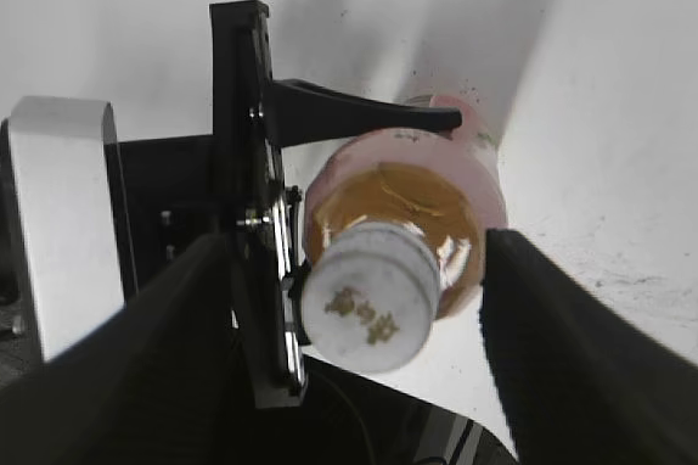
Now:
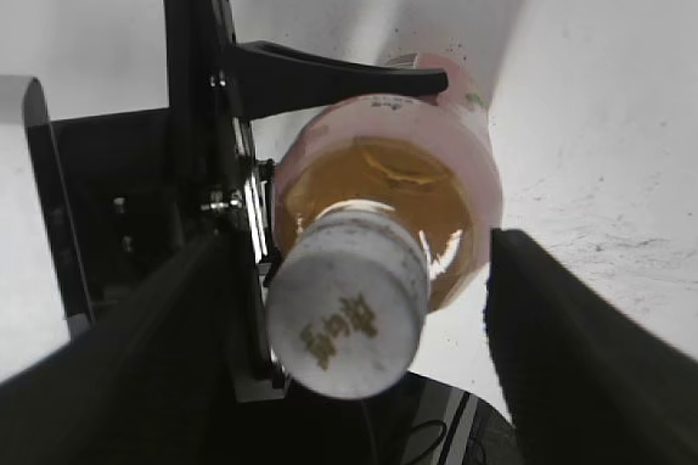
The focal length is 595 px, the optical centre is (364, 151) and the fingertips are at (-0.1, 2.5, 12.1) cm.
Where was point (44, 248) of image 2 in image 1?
[112, 248]
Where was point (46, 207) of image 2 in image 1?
[115, 213]
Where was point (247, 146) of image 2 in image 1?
[277, 172]
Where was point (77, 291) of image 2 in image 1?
[134, 287]
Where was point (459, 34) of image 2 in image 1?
[472, 78]
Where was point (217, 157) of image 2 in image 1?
[252, 179]
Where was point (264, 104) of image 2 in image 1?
[297, 133]
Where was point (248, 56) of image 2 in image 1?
[284, 91]
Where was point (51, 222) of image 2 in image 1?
[118, 226]
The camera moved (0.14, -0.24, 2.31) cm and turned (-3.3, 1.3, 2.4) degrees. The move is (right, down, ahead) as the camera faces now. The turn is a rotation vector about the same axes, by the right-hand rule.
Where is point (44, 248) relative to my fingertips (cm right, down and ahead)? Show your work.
Same point in image 1: (112, 248)
Lens distortion: small
With the camera's turn undone = (112, 248) rotated by (3.3, -1.3, -2.4) degrees = (102, 225)
Parallax in x = 102 - 44 = 58 px
Pixels from centre = 102 - 364 = -262 px
Depth = (focal length × move right - pixels from centre × move ahead) / parallax = (595 × 0.14 - (-262) × 2.31) / 58 = (83.3 - (-605.22)) / 58 = 688.52 / 58 = 11.9 cm
Right of the camera = (x - centre x) × depth / focal length = (44 - 364) × 11.9 / 595 = -6.4 cm
Down from the camera = (y - centre y) × depth / focal length = (248 - 151) × 11.9 / 595 = 1.9 cm
Offset = (right, down, depth) - fingertips = (-6.4, 1.9, 11.9) - (-0.1, 2.5, 12.1) = (-6.3, -0.6, -0.2) cm
Would closing now pinch that exact spot? no
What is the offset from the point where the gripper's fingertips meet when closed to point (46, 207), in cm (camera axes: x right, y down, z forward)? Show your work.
Same point in image 1: (115, 213)
Lens distortion: small
With the camera's turn undone = (115, 213) rotated by (3.3, -1.3, -2.4) degrees = (102, 190)
Parallax in x = 102 - 46 = 56 px
Pixels from centre = 102 - 364 = -262 px
Depth = (focal length × move right - pixels from centre × move ahead) / parallax = (595 × 0.14 - (-262) × 2.31) / 56 = (83.3 - (-605.22)) / 56 = 688.52 / 56 = 12.3 cm
Right of the camera = (x - centre x) × depth / focal length = (46 - 364) × 12.3 / 595 = -6.6 cm
Down from the camera = (y - centre y) × depth / focal length = (207 - 151) × 12.3 / 595 = 1.2 cm
Offset = (right, down, depth) - fingertips = (-6.6, 1.2, 12.3) - (-0.1, 2.5, 12.1) = (-6.5, -1.3, 0.2) cm
Would closing now pinch that exact spot? no
